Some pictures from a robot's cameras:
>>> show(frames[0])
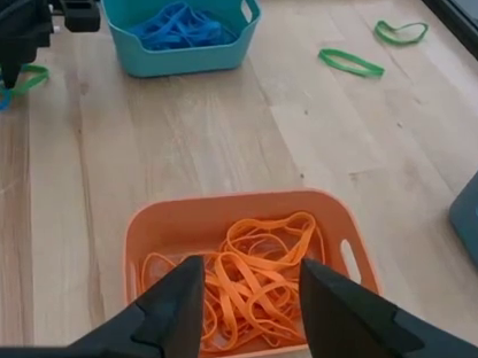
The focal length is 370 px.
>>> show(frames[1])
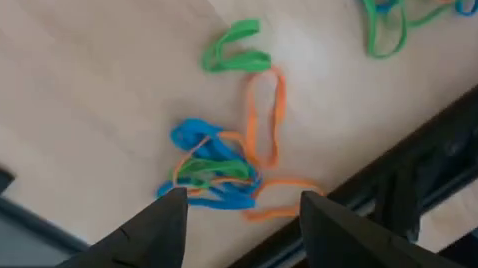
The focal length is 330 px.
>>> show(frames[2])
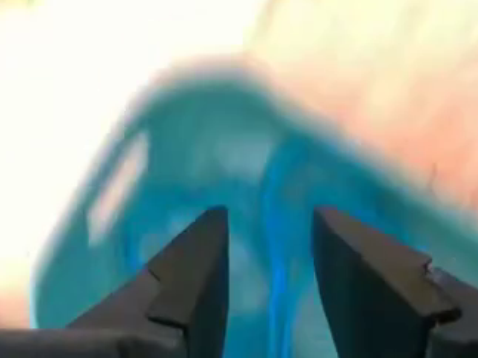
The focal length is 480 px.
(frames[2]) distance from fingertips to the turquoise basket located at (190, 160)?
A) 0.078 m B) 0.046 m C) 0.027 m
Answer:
A
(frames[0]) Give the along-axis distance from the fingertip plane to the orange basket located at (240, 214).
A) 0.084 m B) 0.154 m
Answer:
B
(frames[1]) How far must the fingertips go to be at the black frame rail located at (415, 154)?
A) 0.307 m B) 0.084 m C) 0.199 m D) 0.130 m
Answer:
C
